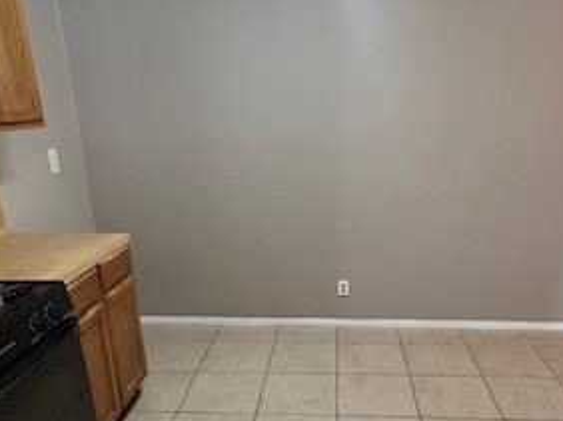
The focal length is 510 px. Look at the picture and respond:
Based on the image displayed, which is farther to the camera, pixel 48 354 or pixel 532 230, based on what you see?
pixel 532 230

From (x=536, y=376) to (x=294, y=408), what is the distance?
1.38 m

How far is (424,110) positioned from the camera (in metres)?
3.10

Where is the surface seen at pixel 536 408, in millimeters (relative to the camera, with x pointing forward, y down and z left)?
(2381, 997, -1287)

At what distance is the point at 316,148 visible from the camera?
3.22m

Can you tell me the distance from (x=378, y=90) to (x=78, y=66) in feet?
5.79

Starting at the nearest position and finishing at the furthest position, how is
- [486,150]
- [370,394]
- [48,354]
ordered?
[48,354] < [370,394] < [486,150]

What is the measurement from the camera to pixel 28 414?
1498 mm

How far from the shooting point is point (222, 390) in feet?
8.68

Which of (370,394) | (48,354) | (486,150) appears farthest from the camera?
(486,150)

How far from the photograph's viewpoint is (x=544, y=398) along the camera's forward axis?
2.46 metres

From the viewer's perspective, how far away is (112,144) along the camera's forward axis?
11.1 feet

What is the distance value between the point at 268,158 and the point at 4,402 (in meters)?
2.16

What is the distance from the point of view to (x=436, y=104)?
309cm

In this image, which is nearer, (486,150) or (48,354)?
(48,354)

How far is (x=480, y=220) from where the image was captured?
10.4 feet

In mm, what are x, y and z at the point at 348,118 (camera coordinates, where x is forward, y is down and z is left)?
(3172, -500, -404)

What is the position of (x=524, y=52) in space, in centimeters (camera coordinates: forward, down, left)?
(298, -82, -133)

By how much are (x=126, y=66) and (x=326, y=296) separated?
1.83 m

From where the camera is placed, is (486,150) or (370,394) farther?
(486,150)

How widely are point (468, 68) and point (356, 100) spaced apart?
2.08 feet

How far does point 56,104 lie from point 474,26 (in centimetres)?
237

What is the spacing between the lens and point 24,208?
2.82 metres
